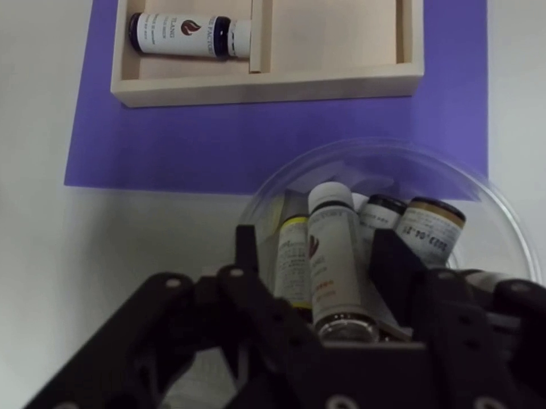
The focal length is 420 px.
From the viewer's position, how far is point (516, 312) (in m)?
0.12

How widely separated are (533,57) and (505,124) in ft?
0.14

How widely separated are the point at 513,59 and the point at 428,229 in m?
0.14

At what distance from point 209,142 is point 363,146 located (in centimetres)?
9.4

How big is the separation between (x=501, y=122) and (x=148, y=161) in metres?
0.21

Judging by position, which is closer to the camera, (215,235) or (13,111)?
(215,235)

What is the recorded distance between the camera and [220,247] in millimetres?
252

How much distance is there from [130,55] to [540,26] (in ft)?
0.81

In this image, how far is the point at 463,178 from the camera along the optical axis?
0.24m

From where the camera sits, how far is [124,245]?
25.9 cm

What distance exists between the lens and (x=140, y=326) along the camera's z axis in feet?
0.32

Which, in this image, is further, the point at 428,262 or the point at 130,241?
the point at 130,241

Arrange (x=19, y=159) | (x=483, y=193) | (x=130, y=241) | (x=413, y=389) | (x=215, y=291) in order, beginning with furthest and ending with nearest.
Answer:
1. (x=19, y=159)
2. (x=130, y=241)
3. (x=483, y=193)
4. (x=215, y=291)
5. (x=413, y=389)

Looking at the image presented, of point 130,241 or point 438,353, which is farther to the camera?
point 130,241

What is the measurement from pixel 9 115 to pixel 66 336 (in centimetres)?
16.3

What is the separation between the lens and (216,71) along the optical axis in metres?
0.27

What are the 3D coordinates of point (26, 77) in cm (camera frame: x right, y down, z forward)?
(-17.9, -9.3, 29.1)

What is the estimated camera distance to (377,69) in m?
0.23

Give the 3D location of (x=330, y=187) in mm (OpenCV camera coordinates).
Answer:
(27, -8, 204)

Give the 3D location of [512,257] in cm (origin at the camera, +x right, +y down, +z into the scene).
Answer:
(12.5, 2.8, 23.0)

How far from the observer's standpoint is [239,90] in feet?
0.81

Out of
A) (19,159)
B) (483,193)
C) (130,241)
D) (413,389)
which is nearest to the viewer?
(413,389)

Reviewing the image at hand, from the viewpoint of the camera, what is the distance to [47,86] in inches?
11.34
